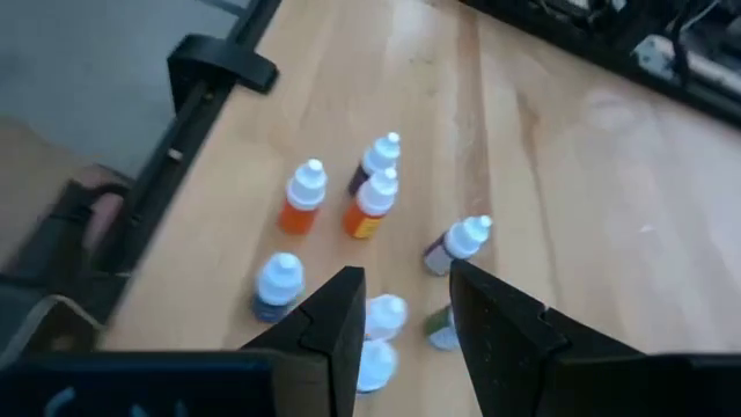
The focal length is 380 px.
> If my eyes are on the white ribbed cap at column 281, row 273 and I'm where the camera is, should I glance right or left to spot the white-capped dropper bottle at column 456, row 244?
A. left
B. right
B.
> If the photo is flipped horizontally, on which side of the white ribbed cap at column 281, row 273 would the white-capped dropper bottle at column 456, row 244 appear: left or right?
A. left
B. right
A.
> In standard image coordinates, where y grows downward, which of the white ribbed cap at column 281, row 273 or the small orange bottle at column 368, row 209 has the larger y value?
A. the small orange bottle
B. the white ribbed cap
B.
